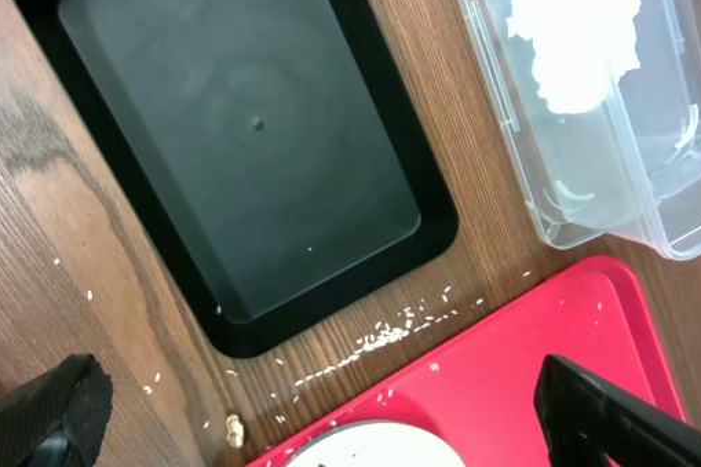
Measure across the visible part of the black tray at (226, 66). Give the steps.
Real size ≈ 20.6 cm
Edges: (116, 174), (377, 29)
Size in pixels = √((377 - 116)² + (174 - 29)²) = 299 px
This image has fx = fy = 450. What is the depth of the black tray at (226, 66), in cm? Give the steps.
Depth = focal length × real size / size in pixels = 450 × 20.6 / 299 = 31.0 cm
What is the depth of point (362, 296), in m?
0.340
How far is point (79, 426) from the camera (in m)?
0.085
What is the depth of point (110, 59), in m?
0.287
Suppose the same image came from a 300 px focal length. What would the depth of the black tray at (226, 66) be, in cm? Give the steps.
Depth = focal length × real size / size in pixels = 300 × 20.6 / 299 = 20.7 cm
